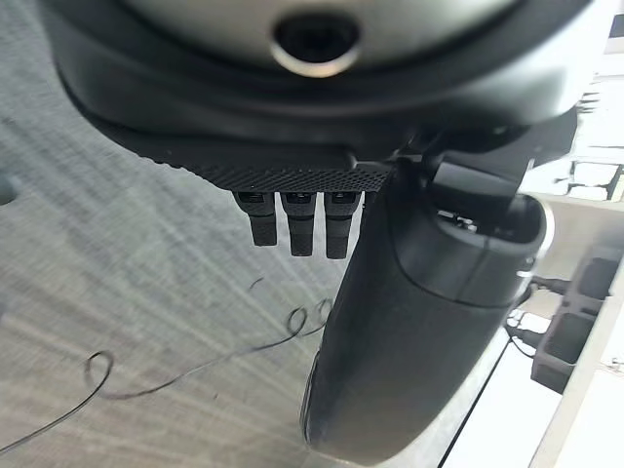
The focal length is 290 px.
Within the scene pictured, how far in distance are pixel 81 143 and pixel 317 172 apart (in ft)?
1.902

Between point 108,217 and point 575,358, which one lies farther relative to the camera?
point 575,358

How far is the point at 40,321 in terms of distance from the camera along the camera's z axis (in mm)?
509

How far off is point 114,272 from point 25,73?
13.11 inches

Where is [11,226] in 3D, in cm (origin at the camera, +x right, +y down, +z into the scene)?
(-48.9, -2.9, 45.2)

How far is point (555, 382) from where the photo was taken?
3.449 feet

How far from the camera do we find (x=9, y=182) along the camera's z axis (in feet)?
1.432

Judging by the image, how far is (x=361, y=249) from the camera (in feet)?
0.207

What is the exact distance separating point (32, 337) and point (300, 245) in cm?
60.1

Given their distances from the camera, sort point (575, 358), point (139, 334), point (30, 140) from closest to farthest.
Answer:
point (30, 140)
point (139, 334)
point (575, 358)

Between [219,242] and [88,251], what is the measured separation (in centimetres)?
23.3

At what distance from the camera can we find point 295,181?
0.088 meters

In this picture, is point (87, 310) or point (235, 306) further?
point (235, 306)

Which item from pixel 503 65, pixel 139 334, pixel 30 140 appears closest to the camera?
pixel 503 65

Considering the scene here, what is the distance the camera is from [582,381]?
91.1 centimetres

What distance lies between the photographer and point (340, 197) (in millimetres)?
141

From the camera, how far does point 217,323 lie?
2.409ft

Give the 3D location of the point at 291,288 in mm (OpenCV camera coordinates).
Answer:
(-101, 123, 848)

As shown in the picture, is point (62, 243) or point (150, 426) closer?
point (62, 243)

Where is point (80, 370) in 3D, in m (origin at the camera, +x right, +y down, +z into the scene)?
(-0.479, 0.245, 0.573)

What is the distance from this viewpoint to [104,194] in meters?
0.512

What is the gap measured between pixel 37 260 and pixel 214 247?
288mm

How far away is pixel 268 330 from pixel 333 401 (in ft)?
2.678
